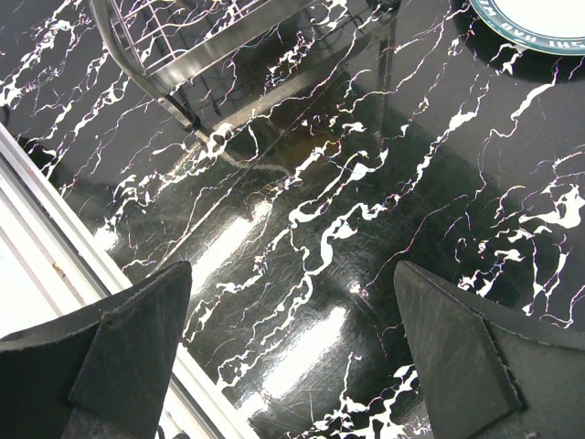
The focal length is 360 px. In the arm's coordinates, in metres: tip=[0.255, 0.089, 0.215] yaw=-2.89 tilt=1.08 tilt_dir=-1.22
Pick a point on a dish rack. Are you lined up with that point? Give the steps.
Dish rack: pixel (163, 41)
Spot straight below the gripper: (333, 285)
Gap right in the picture ≈ -0.200 m
Gap up in the picture ≈ 0.298 m
Picture right, in the arm's axes = (cos(yaw), sin(yaw)) = (cos(-2.89), sin(-2.89)) = (-0.969, -0.249)
Picture up, in the arm's axes = (-sin(yaw), cos(yaw)) = (0.249, -0.969)
Move = gap right × picture right + gap up × picture up = -0.200 × (-0.969, -0.249) + 0.298 × (0.249, -0.969) = (0.268, -0.239) m
New position = tip + move = (0.255, 0.089) + (0.268, -0.239) = (0.523, -0.150) m
Length of the move = √(0.268² + (-0.239)²) = 0.359 m
Lined up (within 0.02 m)? 0.359 ≥ 0.02, so no
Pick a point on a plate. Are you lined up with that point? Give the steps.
Plate: pixel (549, 26)
Spot straight below the gripper: (333, 285)
Gap right in the picture ≈ 0.216 m
Gap up in the picture ≈ 0.240 m
Picture right, in the arm's axes = (cos(yaw), sin(yaw)) = (cos(-2.89), sin(-2.89)) = (-0.969, -0.249)
Picture up, in the arm's axes = (-sin(yaw), cos(yaw)) = (0.249, -0.969)
Move = gap right × picture right + gap up × picture up = 0.216 × (-0.969, -0.249) + 0.240 × (0.249, -0.969) = (-0.150, -0.286) m
New position = tip + move = (0.255, 0.089) + (-0.150, -0.286) = (0.105, -0.197) m
Length of the move = √((-0.150)² + (-0.286)²) = 0.323 m
Lined up (within 0.02 m)? 0.323 ≥ 0.02, so no
